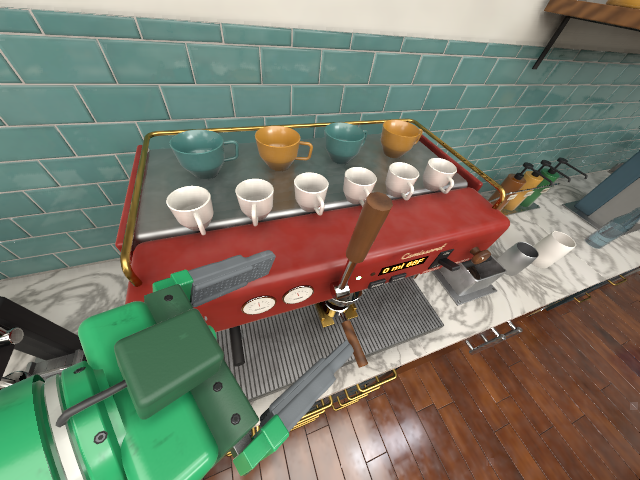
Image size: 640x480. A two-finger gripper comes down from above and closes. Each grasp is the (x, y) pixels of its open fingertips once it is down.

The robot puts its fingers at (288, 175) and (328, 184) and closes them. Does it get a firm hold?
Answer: No

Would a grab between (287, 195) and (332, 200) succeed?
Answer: Yes

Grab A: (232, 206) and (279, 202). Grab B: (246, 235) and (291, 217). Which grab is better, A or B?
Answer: A

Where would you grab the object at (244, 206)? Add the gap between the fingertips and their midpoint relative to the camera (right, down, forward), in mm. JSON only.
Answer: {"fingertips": [[236, 215], [277, 197]], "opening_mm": 82, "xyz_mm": [-108, -60, 415]}

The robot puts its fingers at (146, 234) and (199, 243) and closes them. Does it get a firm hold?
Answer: No

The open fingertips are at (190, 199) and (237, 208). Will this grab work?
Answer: No

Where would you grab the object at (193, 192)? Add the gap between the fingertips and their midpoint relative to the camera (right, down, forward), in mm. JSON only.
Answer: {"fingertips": [[167, 212], [219, 217]], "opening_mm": 83, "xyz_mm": [-205, -41, 385]}

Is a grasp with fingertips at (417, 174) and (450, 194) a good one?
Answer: Yes

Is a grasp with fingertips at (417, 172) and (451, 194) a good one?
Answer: Yes

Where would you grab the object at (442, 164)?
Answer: [[419, 180], [456, 184]]

